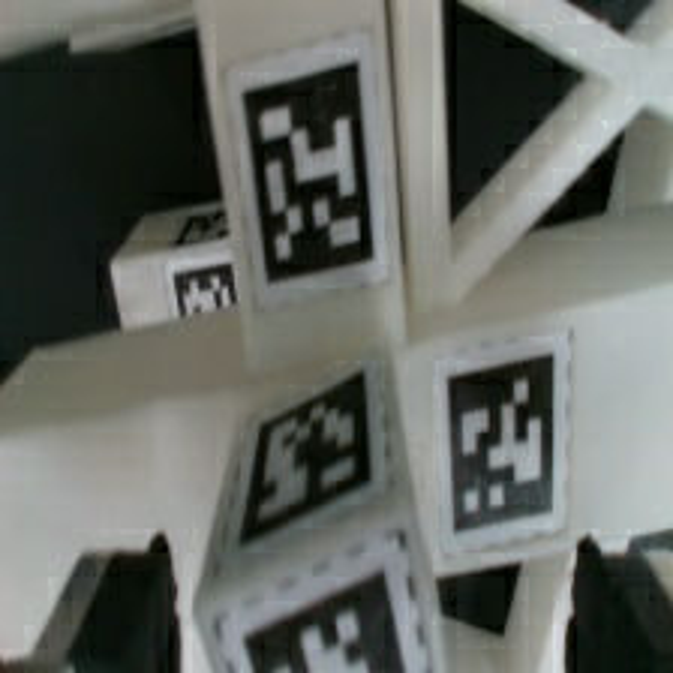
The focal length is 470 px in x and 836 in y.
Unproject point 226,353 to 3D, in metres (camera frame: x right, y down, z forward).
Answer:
(-0.024, 0.003, 0.101)

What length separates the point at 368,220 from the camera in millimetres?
88

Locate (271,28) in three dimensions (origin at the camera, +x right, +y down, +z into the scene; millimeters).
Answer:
(-12, -29, 82)

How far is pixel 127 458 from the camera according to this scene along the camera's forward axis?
9.8 centimetres

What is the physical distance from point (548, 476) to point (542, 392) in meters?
0.011

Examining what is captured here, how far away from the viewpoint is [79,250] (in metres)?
0.192

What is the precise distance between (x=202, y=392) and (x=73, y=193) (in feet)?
0.413

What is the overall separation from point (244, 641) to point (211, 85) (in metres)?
0.053

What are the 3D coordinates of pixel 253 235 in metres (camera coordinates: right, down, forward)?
(-0.017, -0.010, 0.090)

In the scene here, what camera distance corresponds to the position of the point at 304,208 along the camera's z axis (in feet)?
0.290

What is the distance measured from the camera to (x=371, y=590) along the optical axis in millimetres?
65

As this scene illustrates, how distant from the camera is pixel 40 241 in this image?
0.626ft

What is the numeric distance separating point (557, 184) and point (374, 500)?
0.053 metres

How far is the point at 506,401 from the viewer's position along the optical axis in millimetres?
95

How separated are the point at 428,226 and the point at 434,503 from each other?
1.28 inches

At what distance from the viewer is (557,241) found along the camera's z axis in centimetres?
10.4

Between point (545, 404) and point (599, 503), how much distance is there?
1.8 centimetres

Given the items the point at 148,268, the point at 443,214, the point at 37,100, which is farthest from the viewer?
the point at 37,100

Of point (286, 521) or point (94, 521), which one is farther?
point (94, 521)

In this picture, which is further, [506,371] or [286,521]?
[506,371]

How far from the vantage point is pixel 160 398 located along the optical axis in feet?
0.317

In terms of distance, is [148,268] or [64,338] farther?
[64,338]

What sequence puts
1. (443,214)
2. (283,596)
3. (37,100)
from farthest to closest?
(37,100) > (443,214) > (283,596)
